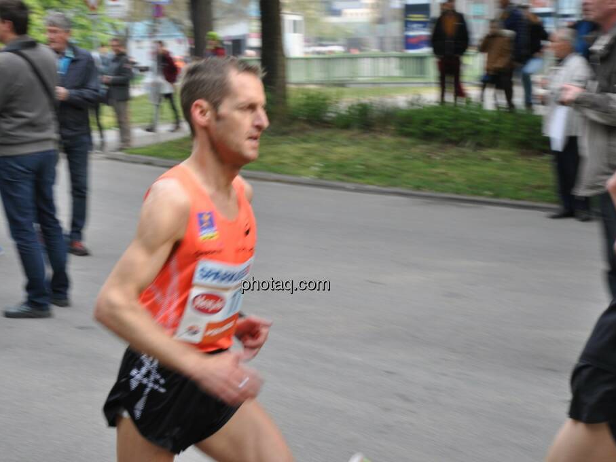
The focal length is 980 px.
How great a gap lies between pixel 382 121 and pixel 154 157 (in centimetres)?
387

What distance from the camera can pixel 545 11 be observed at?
70.1 feet

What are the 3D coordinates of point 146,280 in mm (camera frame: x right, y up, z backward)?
(-412, -127, -2482)

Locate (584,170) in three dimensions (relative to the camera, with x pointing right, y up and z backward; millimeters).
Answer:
(1454, 320, -5156)

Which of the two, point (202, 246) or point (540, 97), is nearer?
point (202, 246)

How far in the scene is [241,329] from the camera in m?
2.98

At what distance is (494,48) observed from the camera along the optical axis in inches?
655

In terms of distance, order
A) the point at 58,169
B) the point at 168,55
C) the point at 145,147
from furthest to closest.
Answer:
the point at 168,55
the point at 145,147
the point at 58,169

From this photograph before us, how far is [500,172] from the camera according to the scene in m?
12.8

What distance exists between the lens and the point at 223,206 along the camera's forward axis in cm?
271

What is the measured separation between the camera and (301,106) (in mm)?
17079

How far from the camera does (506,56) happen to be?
654 inches

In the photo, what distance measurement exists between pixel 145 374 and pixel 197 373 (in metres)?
0.34

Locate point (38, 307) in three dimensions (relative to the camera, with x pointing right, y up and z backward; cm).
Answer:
(-181, -51, -651)

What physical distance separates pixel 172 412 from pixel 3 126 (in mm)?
4177

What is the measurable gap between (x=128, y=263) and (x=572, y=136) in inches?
318

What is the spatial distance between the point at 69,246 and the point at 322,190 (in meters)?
4.54

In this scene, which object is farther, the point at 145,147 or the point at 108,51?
the point at 108,51

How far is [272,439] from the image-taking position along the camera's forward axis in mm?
2753

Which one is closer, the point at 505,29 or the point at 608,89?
the point at 608,89

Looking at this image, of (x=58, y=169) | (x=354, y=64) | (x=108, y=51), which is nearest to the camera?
(x=58, y=169)

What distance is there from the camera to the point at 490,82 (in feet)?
55.2

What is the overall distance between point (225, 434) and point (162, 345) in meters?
0.44
